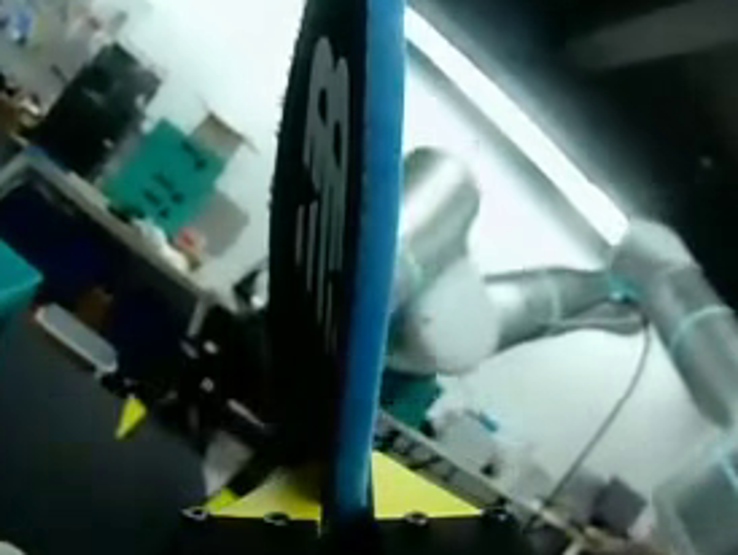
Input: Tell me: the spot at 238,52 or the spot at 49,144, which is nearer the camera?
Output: Going with the spot at 49,144.
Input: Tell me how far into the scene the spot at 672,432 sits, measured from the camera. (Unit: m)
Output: 4.16 metres or so.
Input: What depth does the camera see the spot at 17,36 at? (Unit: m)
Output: Approximately 2.60 metres.
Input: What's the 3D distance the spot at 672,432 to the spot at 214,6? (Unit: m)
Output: Best guess: 4.63 metres.
